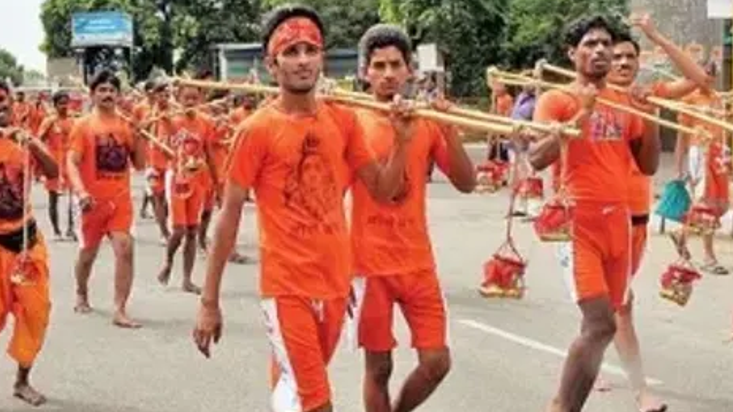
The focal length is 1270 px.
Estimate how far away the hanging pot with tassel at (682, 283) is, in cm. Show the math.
Edge pixels: (688, 262), (669, 301)
Real size ≈ 20.2 cm
Apparent size = sqrt((688 - 669)^2 + (301 - 262)^2) = 43 px
Distance = focal length * real size / apparent size = 1270 * 20.2 / 43 = 596.6 cm
